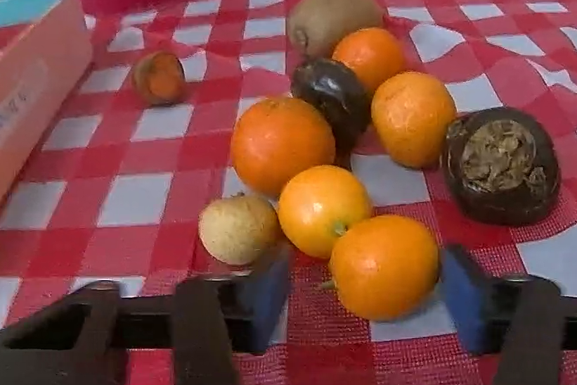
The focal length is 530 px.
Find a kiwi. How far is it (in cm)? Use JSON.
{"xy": [336, 17], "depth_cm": 29.4}
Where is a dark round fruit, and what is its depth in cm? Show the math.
Position in the image: (332, 95)
Opposite edges: (306, 62), (362, 134)
Span in pixels = √((362 − 306)² + (134 − 62)²) = 91 px
Physical span ≈ 4.0 cm
Distance = focal length × physical span ÷ span in pixels = 530 × 4.0 ÷ 91 = 23.3 cm
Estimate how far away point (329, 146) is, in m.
0.20
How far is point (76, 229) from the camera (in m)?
0.20
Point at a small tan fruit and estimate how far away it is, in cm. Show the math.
Position in the image: (239, 226)
Opposite edges: (199, 239), (279, 223)
Span in pixels = √((279 − 199)² + (239 − 223)²) = 82 px
Physical span ≈ 2.8 cm
Distance = focal length × physical span ÷ span in pixels = 530 × 2.8 ÷ 82 = 18.1 cm
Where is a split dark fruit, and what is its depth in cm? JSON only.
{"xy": [500, 166], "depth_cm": 17.9}
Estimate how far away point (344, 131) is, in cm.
22.5
